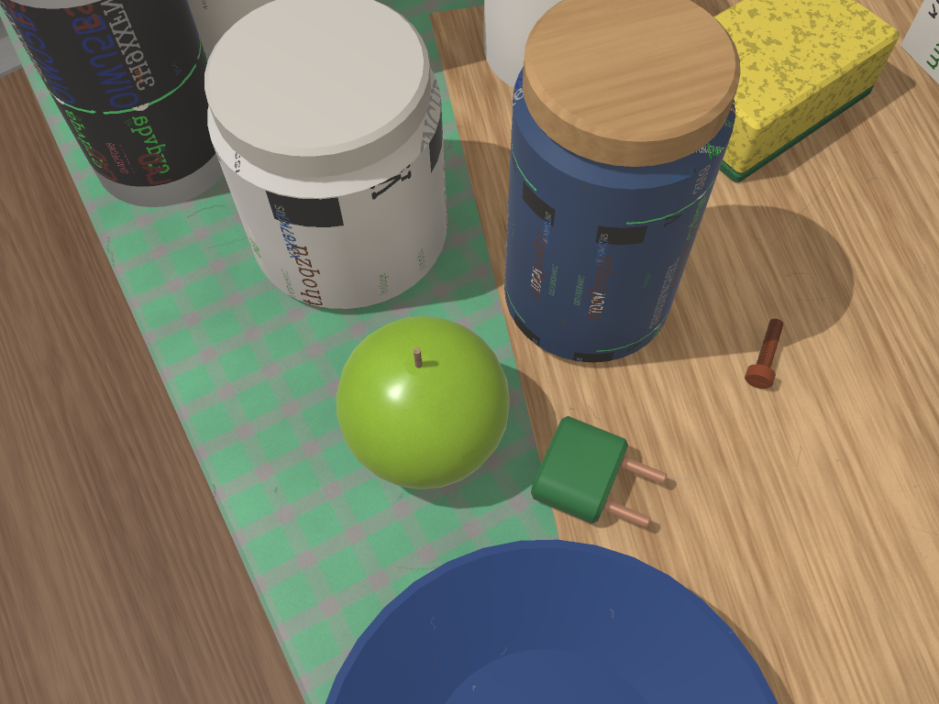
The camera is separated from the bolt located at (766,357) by 38 centimetres.
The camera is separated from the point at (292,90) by 32 centimetres.
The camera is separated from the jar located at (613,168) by 28 centimetres.
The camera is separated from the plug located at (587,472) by 34 centimetres.
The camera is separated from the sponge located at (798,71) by 41 centimetres.
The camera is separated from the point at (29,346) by 109 centimetres.
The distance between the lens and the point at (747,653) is 30 centimetres.
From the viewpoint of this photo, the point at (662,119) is 27 centimetres away.
